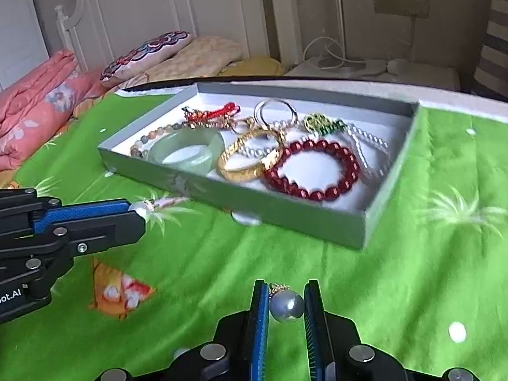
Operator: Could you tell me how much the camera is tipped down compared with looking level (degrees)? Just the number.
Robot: 36
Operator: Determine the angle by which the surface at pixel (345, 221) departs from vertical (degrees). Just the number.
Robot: 1
